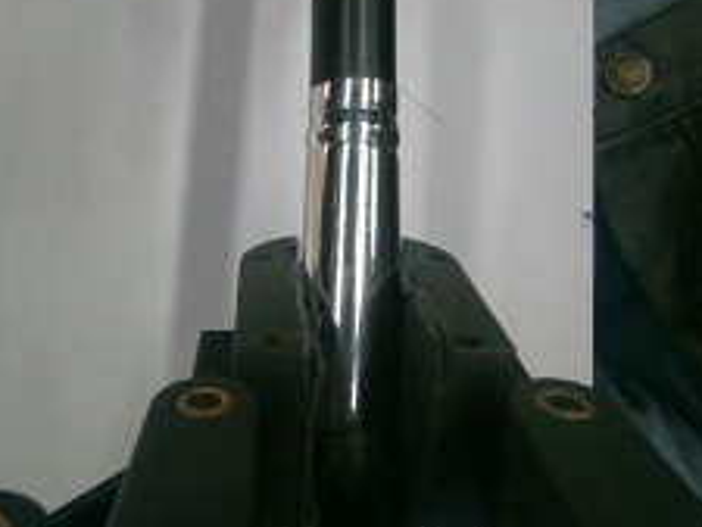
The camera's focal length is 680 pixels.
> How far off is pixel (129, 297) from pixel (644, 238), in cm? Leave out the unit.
20.3
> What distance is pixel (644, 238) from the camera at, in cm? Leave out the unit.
27.3
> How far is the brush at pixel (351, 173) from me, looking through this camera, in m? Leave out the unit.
0.097
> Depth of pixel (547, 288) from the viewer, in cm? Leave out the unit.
16.5
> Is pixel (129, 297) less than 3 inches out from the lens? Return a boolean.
false
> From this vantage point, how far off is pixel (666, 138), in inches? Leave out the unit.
10.5
